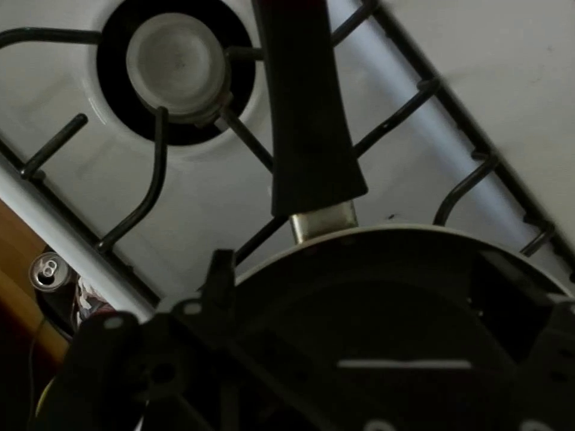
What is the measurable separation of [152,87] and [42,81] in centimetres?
7.2

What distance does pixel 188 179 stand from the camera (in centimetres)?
29.4

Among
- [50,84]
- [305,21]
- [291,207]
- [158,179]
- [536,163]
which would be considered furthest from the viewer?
[536,163]

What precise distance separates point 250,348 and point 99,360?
0.107 feet

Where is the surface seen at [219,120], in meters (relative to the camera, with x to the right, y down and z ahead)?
(-0.046, -0.064, 0.292)

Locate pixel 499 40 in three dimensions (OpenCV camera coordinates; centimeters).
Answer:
(13.6, -11.3, 29.0)

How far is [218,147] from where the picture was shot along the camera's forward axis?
294 mm

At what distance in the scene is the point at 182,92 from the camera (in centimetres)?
27.4

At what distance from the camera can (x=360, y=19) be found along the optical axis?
0.791 ft

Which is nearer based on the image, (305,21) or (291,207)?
(305,21)

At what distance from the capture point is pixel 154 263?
294mm

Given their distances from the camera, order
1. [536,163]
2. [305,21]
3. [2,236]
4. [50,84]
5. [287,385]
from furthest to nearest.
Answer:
[2,236], [536,163], [50,84], [305,21], [287,385]

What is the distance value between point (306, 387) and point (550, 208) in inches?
11.98

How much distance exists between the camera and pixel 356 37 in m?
0.295

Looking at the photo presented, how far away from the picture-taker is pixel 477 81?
0.962ft

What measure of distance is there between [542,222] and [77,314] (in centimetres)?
50.9

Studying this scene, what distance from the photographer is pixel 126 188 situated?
0.288m

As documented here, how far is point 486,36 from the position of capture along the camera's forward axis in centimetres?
28.8

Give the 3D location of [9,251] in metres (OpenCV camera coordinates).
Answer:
(-0.789, 0.103, 1.212)

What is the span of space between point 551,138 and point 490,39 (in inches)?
3.18

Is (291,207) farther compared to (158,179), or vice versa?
(158,179)

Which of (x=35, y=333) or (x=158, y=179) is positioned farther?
(x=35, y=333)

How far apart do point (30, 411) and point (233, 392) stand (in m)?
1.452
